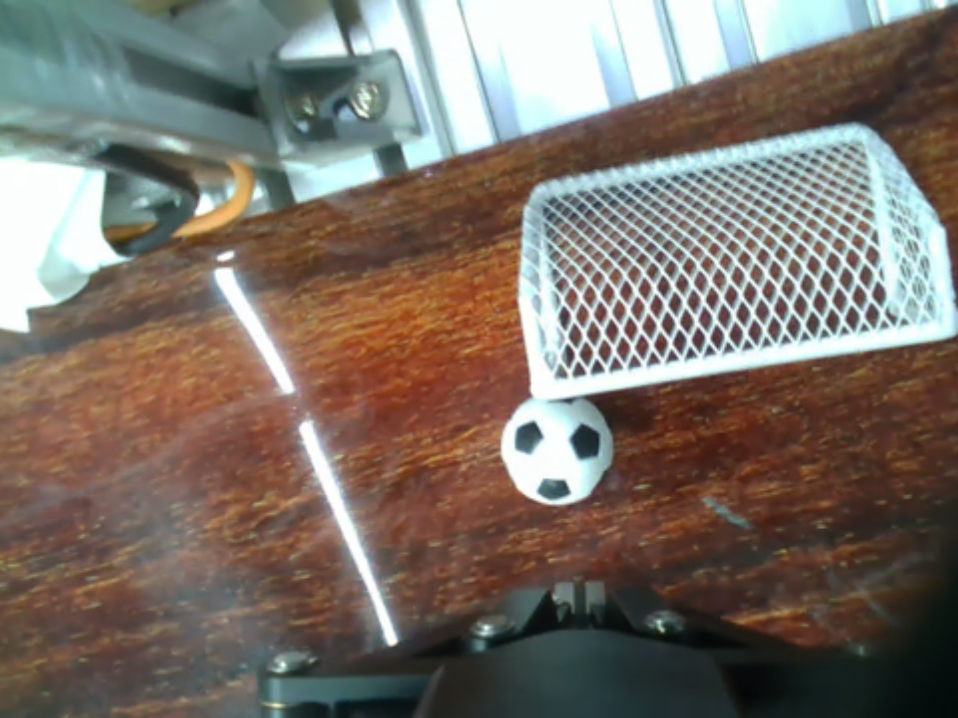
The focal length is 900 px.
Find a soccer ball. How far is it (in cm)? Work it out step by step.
Position in the image: (555, 441)
Opposite edges: (501, 451), (611, 451)
Size in the image = 611 - 501 = 110 px
True size ≈ 3.3 cm
Depth = focal length * true size / size in the image = 900 * 3.3 / 110 = 27.0 cm
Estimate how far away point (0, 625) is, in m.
0.324
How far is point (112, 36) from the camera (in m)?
0.192
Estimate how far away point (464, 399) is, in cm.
30.6
